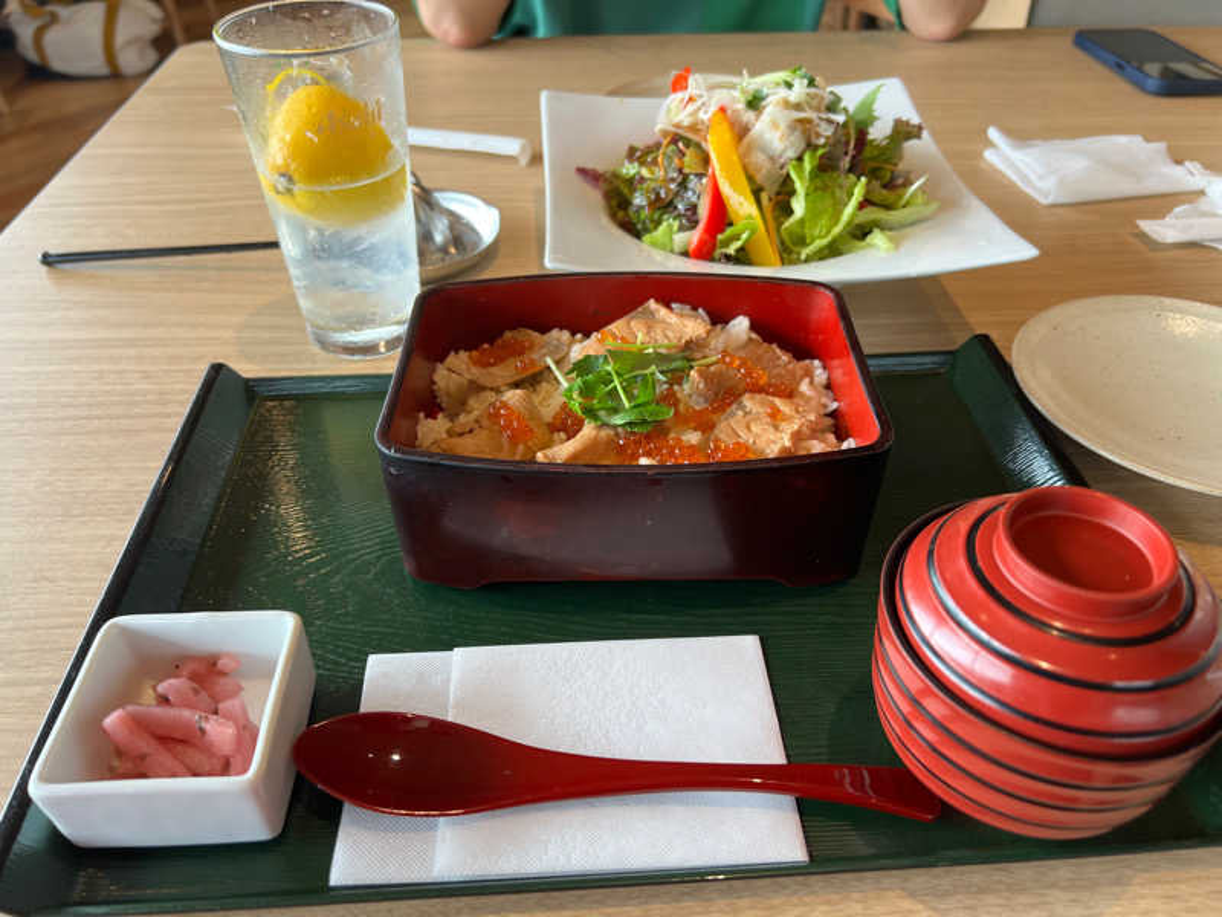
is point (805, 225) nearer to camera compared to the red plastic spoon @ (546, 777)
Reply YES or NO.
NO
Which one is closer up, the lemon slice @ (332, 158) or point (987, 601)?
That's point (987, 601).
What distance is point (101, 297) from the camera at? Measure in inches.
Depth: 21.1 in.
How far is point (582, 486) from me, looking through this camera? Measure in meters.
Approximately 0.349 m.
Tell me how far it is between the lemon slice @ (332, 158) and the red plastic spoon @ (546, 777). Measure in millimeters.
Estimated: 240 mm.
